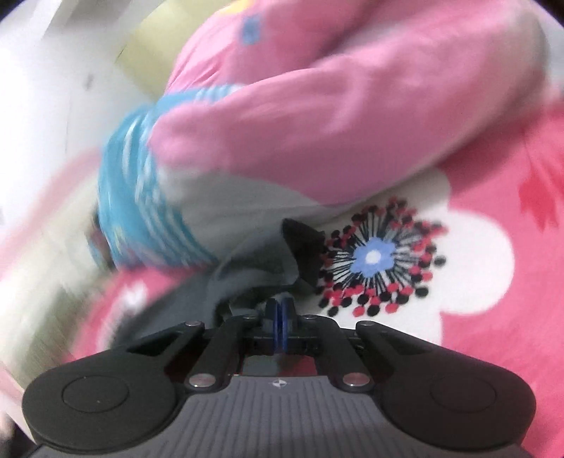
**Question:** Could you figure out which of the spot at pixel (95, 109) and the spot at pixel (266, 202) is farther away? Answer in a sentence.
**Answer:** It would be the spot at pixel (95, 109).

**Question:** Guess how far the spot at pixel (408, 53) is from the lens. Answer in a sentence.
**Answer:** I'd estimate 14.0 centimetres.

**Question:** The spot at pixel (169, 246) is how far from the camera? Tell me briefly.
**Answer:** Maybe 35.3 centimetres.

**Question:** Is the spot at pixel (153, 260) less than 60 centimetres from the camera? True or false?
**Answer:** true

